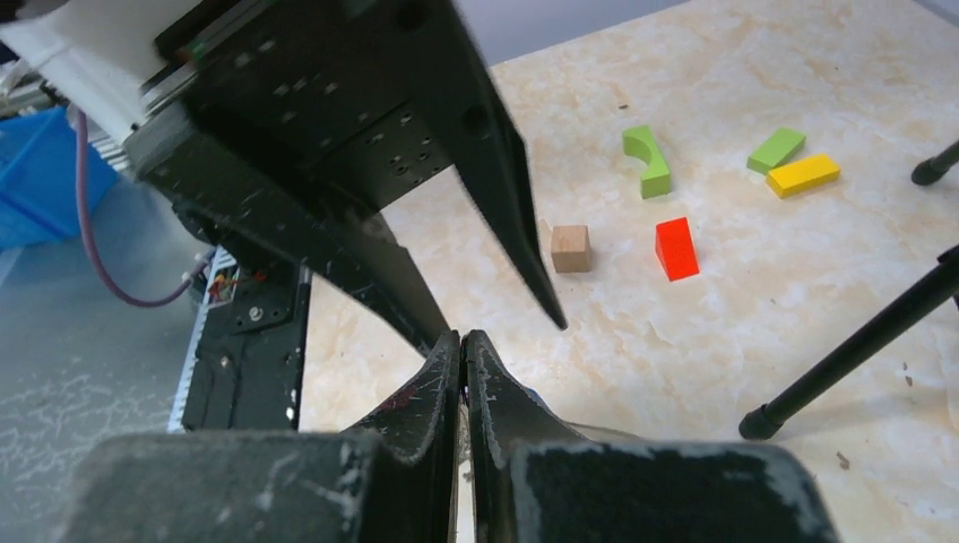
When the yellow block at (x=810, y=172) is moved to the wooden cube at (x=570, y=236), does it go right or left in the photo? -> Left
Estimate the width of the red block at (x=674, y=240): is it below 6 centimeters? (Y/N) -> Y
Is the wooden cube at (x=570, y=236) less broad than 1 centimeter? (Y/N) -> N
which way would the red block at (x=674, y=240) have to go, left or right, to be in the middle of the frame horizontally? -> Left
